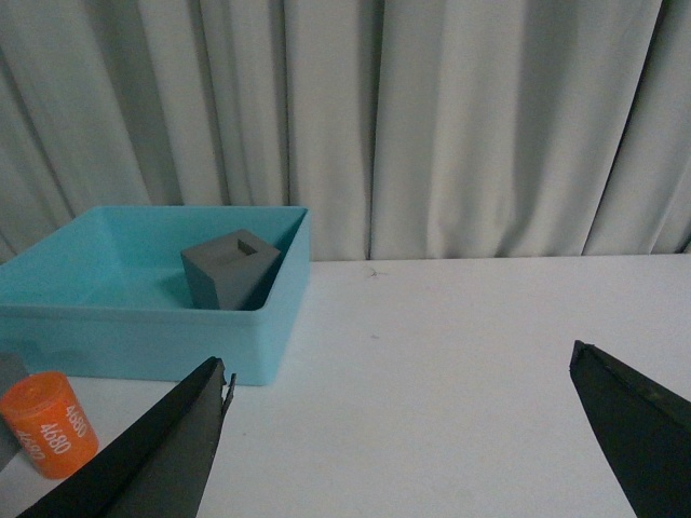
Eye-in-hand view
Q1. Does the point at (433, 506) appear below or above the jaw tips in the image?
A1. below

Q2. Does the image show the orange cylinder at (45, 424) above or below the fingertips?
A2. below

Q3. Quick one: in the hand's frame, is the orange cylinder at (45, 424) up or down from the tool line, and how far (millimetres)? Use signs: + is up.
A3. -205

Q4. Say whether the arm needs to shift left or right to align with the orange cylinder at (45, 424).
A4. left

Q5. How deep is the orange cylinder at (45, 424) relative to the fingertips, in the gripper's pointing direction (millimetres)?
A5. 148

